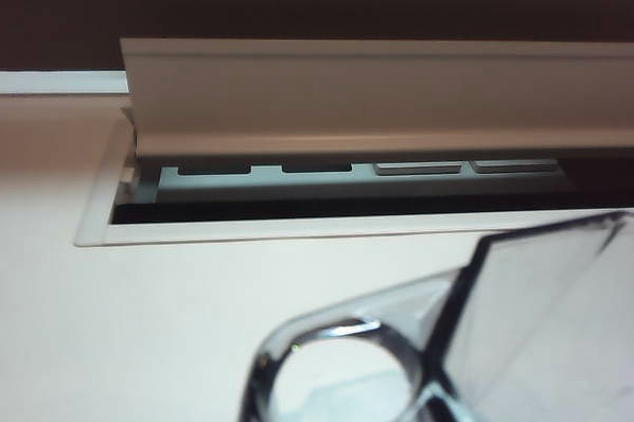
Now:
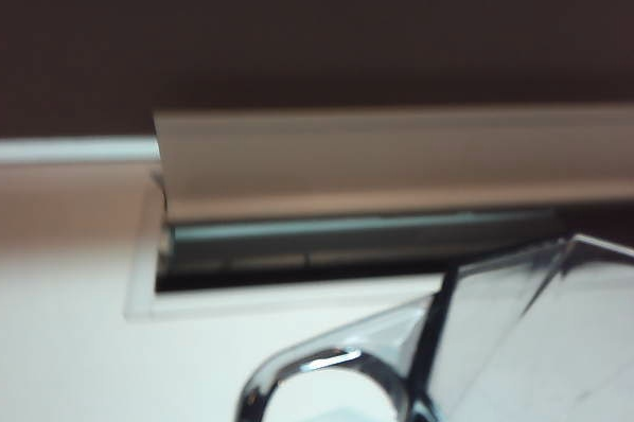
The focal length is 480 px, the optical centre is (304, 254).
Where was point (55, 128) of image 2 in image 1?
[17, 55]
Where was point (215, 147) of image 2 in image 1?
[186, 72]
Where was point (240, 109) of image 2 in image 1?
[217, 36]
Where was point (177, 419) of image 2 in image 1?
[120, 353]
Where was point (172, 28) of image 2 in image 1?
out of view
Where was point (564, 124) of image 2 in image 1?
[578, 56]
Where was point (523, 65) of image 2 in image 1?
out of view
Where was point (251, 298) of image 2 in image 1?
[218, 232]
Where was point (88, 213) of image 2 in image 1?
[48, 145]
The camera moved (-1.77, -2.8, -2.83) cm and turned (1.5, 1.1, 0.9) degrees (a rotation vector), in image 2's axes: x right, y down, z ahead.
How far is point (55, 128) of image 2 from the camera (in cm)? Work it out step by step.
In image 1: (17, 55)
Lens distortion: small
Without the rotation = (17, 55) rotated by (-1.5, -1.1, -0.9) degrees = (4, 72)
Disparity in y = 72 - 128 = -56 px
Pixels from centre = 72 - 254 = -182 px
Depth = (focal length * move down - pixels from centre * move ahead) / disparity = (480 * (-2.8) - (-182) * (-2.83)) / (-56) = (-1344 - 515.06) / (-56) = -1859.06 / (-56) = 33.2 cm
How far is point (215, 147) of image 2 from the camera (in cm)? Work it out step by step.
In image 1: (186, 72)
Lens distortion: small
Without the rotation = (186, 72) rotated by (-1.5, -1.1, -0.9) degrees = (175, 87)
Disparity in y = 87 - 147 = -60 px
Pixels from centre = 87 - 254 = -167 px
Depth = (focal length * move down - pixels from centre * move ahead) / disparity = (480 * (-2.8) - (-167) * (-2.83)) / (-60) = (-1344 - 472.61) / (-60) = -1816.61 / (-60) = 30.3 cm
